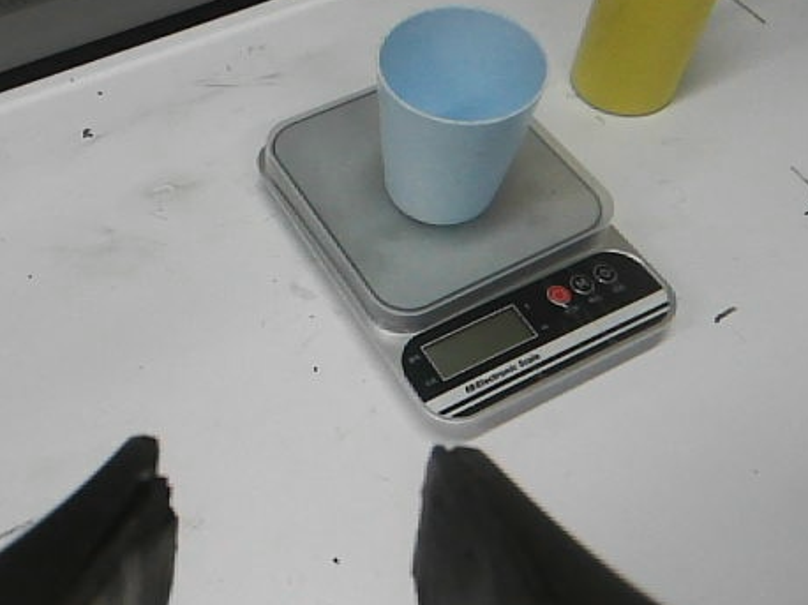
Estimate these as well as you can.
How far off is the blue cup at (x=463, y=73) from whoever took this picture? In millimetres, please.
423

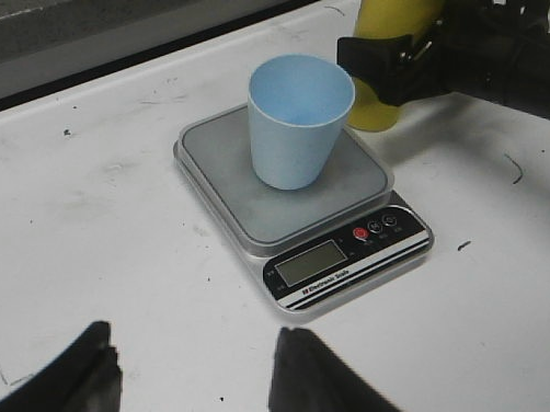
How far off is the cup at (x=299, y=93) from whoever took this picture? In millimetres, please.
419

